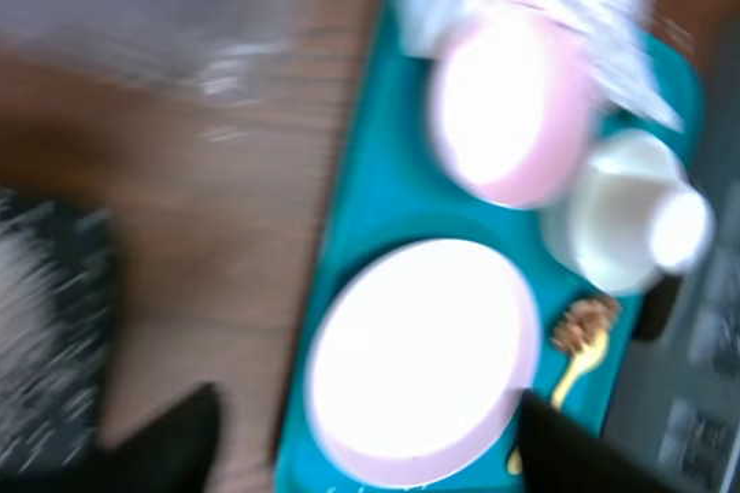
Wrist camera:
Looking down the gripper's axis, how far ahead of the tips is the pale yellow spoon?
About 0.24 m.
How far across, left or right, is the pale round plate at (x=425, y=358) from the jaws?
0.04 m right.
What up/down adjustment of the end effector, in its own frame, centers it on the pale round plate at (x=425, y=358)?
It's 0.15 m down.
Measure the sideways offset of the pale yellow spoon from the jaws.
Roughly 0.19 m right for the pale yellow spoon.
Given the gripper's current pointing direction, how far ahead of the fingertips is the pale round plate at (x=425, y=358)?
0.19 m from the fingertips.
